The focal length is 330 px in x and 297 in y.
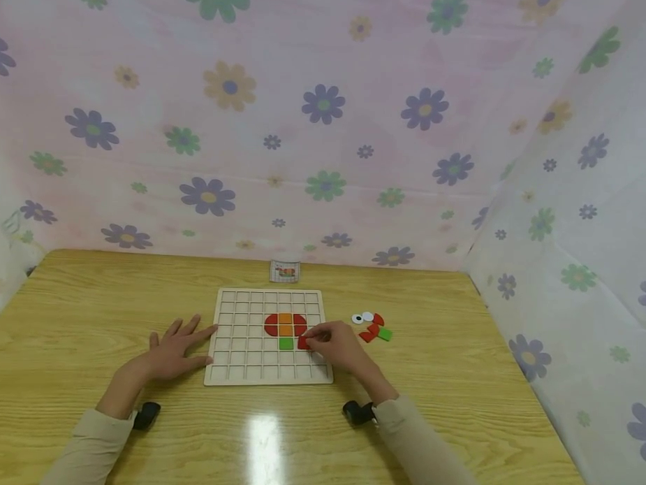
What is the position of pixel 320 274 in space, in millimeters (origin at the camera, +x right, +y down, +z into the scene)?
(-6, 86, 776)

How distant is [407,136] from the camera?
0.538m

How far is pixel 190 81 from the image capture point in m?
0.433

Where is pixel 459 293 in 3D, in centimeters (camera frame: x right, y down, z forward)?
(32.9, 13.8, 81.1)

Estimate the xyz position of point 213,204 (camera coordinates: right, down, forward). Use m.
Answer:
(-0.204, -0.077, 0.602)

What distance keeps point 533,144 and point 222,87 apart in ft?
1.989

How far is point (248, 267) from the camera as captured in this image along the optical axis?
75.3 cm

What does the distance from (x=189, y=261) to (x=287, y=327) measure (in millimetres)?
291

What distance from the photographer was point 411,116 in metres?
0.511

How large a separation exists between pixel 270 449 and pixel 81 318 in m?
0.422

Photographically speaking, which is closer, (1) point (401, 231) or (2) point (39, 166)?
(2) point (39, 166)

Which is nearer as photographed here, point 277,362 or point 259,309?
point 277,362

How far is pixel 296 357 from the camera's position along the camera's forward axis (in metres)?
0.605

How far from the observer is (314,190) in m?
0.597

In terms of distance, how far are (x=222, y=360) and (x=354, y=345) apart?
0.768ft

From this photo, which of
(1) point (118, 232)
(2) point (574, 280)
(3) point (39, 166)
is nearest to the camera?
(3) point (39, 166)

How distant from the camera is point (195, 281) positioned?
2.280 feet

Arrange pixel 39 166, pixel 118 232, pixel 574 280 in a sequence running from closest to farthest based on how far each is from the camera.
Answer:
pixel 39 166
pixel 574 280
pixel 118 232

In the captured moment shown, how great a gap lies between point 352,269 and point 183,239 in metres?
0.399

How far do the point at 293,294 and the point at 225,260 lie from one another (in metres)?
0.188

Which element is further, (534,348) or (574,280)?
(534,348)

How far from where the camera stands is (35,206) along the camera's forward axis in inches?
23.41

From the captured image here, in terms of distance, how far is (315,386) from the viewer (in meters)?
0.562
